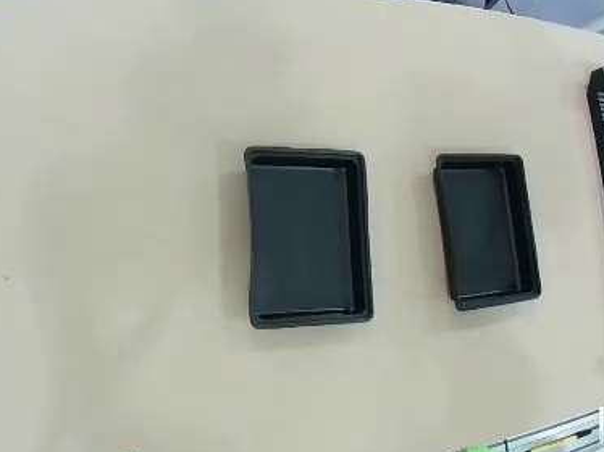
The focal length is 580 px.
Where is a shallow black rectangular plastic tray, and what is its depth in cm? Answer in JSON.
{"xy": [307, 192], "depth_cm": 64.4}
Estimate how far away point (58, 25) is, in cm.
55.6
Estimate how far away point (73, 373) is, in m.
0.56
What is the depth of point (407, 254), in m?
0.68
